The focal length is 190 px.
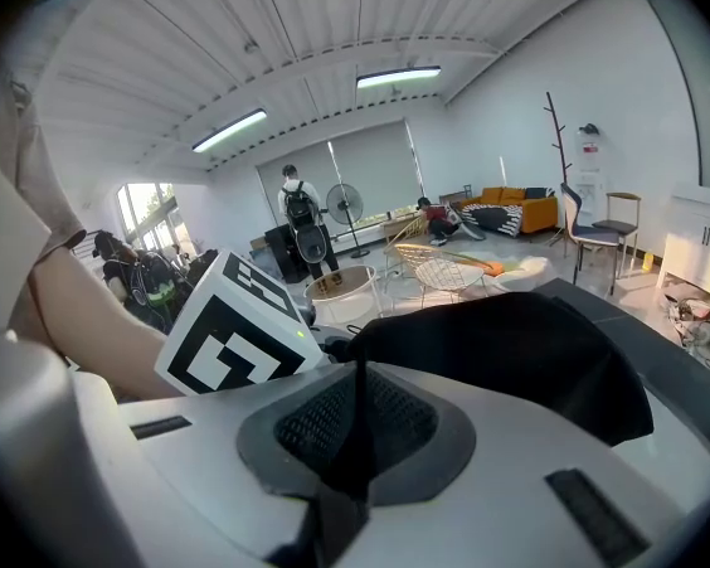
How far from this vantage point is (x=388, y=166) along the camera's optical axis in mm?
3620

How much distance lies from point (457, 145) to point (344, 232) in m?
3.257

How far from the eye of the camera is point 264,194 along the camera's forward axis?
12.415 feet

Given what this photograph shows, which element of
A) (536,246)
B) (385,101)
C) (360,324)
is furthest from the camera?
(385,101)

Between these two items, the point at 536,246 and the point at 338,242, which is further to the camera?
the point at 338,242

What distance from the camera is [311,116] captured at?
2.893 meters

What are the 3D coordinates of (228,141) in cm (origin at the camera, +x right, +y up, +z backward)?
(-241.1, 261.8, -265.6)

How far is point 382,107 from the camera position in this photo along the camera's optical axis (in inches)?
120.14

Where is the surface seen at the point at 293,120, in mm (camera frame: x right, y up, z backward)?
(-1196, 3081, -2815)

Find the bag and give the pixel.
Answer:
(501,349)

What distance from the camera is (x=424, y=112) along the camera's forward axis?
10.033 feet

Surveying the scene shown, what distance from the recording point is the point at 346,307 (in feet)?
4.696

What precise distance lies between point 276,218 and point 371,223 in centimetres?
219.4

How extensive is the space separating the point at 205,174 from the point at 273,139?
71.87 inches

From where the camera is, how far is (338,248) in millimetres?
3972

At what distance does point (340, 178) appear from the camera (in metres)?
3.714

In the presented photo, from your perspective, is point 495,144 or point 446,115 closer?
point 495,144

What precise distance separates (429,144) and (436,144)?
148mm
